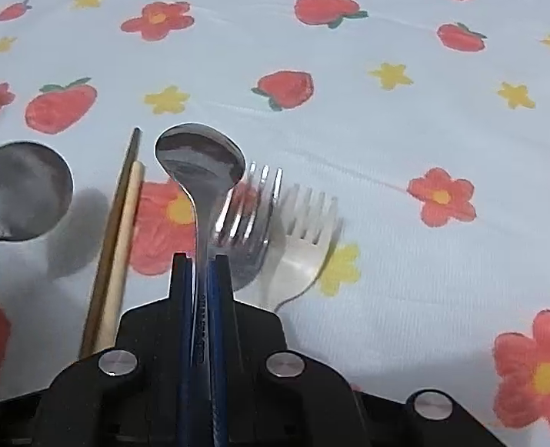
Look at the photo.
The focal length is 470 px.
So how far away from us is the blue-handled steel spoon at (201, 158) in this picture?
About 15 cm from the camera.
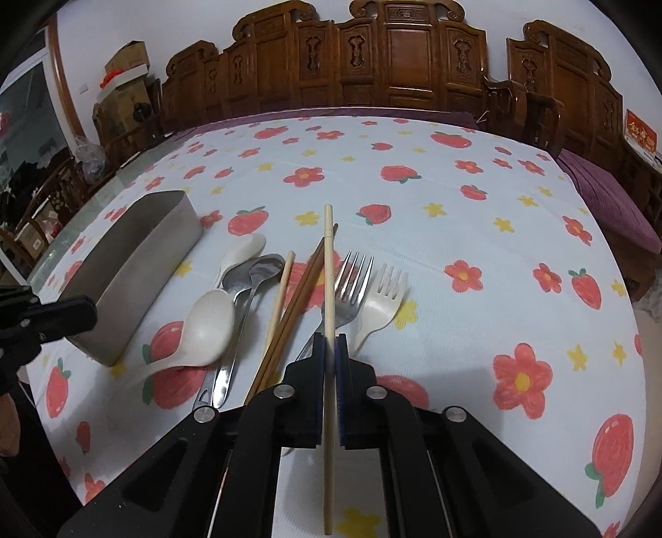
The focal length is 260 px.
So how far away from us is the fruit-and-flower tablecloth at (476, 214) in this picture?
About 24 cm from the camera.
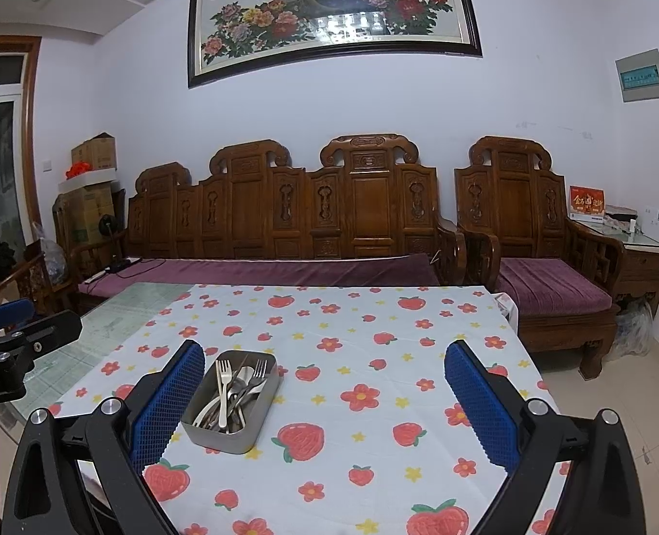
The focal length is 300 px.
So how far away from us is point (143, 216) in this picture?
About 183 cm from the camera.
